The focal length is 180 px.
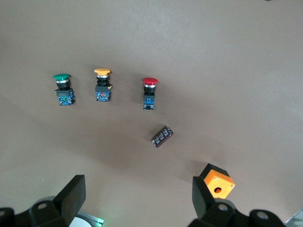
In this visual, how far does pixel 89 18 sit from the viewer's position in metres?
0.433

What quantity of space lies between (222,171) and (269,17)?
0.435 meters

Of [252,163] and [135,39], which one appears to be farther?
[252,163]

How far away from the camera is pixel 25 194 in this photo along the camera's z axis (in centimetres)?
61.4

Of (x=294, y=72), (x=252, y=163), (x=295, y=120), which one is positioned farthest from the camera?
(x=252, y=163)

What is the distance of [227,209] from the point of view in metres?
0.102

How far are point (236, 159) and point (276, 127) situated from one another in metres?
0.149

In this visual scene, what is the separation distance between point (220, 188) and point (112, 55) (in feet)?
1.575

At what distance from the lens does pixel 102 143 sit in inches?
21.58

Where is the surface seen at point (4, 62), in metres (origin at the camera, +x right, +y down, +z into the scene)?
(-0.382, -0.133, 0.468)

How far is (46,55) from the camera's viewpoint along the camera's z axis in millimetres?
463

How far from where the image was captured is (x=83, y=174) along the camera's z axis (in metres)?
0.585

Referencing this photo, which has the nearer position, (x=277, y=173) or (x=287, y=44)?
(x=287, y=44)

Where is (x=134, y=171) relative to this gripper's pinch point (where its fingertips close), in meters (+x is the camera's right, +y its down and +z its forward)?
(-0.048, 0.122, 0.418)

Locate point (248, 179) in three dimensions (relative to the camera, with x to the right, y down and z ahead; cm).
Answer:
(31.3, 21.3, 59.2)

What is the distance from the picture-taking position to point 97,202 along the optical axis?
62.6 cm

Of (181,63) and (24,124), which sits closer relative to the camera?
(181,63)

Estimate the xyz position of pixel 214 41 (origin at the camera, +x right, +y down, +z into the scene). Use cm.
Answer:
(15.3, -17.9, 45.1)

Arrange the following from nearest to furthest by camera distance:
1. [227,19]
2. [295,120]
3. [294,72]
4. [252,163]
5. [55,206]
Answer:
[55,206], [227,19], [294,72], [295,120], [252,163]

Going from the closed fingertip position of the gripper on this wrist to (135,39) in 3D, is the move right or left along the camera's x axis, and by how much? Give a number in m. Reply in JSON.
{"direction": "left", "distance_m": 0.032}

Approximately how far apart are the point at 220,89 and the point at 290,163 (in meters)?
0.346

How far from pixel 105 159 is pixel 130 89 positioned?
23.3 centimetres

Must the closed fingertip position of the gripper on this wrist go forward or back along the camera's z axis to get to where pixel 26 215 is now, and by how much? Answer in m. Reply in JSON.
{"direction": "back", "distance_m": 0.059}

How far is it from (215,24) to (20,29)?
1.552ft

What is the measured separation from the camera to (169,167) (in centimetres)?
57.6

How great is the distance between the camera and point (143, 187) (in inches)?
23.75

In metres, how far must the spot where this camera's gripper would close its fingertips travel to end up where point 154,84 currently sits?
0.324
